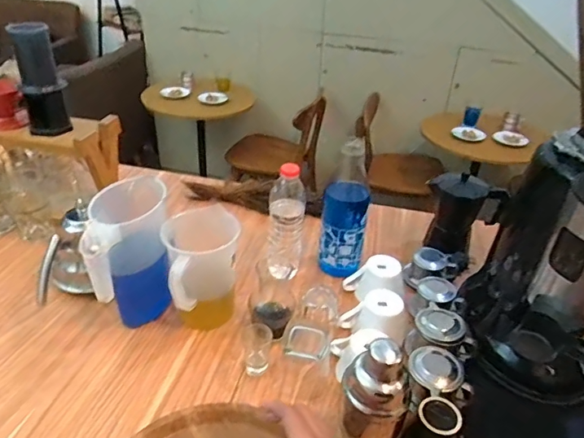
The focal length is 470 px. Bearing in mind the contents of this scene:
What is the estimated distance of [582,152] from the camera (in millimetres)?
578

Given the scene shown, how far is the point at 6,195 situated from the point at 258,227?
1.700 feet

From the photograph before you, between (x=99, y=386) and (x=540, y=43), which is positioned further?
(x=540, y=43)

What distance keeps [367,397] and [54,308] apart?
0.542 metres

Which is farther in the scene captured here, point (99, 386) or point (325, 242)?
point (325, 242)

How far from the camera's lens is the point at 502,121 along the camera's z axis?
2236 millimetres

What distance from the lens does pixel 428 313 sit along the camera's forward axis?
71.4 centimetres

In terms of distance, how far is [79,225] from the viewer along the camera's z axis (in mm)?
774

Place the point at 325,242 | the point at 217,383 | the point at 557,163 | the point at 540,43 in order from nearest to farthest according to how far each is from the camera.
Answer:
the point at 557,163, the point at 217,383, the point at 325,242, the point at 540,43

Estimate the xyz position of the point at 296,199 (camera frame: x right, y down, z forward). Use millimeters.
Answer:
(7, -33, 814)

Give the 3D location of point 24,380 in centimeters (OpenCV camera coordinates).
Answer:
(-38.2, 23.1, 66.2)

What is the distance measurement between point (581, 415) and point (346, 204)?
45.5 cm

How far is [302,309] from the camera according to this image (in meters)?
0.734

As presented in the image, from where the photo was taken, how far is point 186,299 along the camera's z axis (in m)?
0.676

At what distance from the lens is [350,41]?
8.162 feet

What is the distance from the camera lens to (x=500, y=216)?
907 millimetres

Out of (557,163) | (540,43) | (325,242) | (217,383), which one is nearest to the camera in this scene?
(557,163)

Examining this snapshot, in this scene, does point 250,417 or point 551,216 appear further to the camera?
point 551,216

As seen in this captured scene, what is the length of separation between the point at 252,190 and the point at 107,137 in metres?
0.327

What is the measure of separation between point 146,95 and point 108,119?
1673 millimetres

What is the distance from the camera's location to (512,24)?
2077 millimetres

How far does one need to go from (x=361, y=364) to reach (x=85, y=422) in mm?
374

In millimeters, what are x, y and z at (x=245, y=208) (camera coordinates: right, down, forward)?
(-106, -25, 1061)
